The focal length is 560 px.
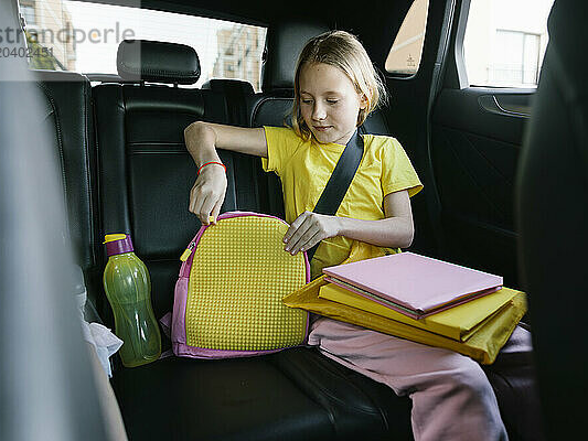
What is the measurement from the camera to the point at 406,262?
1.15 meters

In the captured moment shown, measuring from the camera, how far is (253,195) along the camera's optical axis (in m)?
1.56

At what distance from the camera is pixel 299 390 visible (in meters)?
1.03

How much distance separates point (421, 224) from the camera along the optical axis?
1.73m

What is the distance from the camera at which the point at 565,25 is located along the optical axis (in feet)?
1.10

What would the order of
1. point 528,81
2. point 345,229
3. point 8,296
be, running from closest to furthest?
point 8,296 → point 345,229 → point 528,81

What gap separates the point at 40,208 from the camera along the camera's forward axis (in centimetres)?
25

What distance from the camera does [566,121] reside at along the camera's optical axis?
0.32 meters

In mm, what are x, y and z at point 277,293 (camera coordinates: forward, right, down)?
(1188, -35, 156)

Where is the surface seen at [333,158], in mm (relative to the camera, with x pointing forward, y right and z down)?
(1451, 103, -162)

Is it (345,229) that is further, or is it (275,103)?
(275,103)

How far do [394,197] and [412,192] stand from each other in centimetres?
8

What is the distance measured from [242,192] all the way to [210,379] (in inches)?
23.9

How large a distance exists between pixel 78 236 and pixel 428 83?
1.08 meters

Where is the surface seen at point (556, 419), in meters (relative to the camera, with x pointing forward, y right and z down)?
(0.35, 0.17, 0.13)

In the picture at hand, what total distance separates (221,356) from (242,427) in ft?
0.96

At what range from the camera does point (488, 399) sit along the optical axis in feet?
2.79

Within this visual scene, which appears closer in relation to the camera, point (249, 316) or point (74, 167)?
point (249, 316)

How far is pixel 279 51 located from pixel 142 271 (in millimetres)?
821

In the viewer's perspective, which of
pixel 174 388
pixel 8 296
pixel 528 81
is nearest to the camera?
pixel 8 296

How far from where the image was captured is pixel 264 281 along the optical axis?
3.91 feet

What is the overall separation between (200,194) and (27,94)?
3.20 ft

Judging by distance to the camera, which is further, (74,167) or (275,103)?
(275,103)
